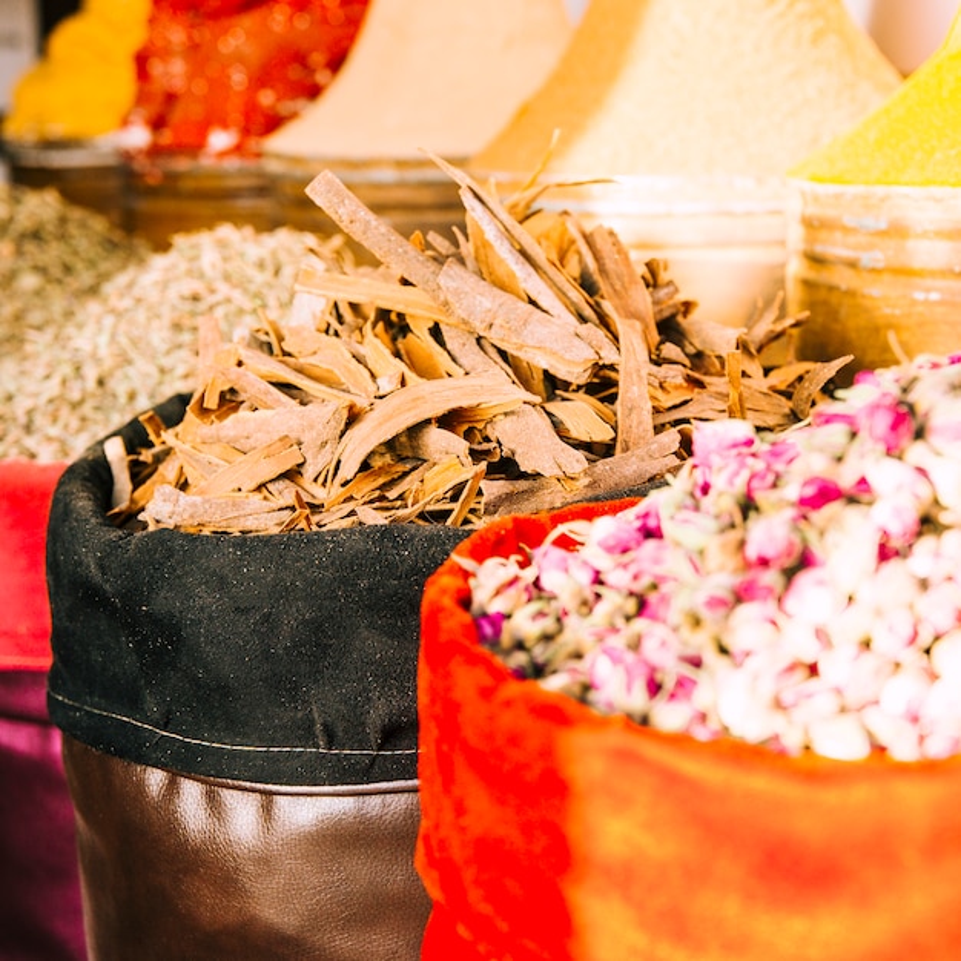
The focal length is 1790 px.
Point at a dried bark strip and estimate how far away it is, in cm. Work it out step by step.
Position in the image: (415, 413)
Edge pixels: (336, 452), (501, 379)
Size in the image = sqrt((501 - 336)^2 + (452 - 379)^2) = 180 px
Actual size ≈ 9.9 cm
Depth = focal length * actual size / size in the image = 1790 * 9.9 / 180 = 98.5 cm
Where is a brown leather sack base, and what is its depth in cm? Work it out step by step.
Position in the image: (241, 866)
Edge pixels: (79, 845), (422, 891)
Size in the image = sqrt((422 - 79)^2 + (891 - 845)^2) = 346 px
Actual size ≈ 18.2 cm
Depth = focal length * actual size / size in the image = 1790 * 18.2 / 346 = 94.2 cm
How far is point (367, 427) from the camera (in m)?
0.99
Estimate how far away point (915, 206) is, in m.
1.11
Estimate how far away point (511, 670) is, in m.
0.75
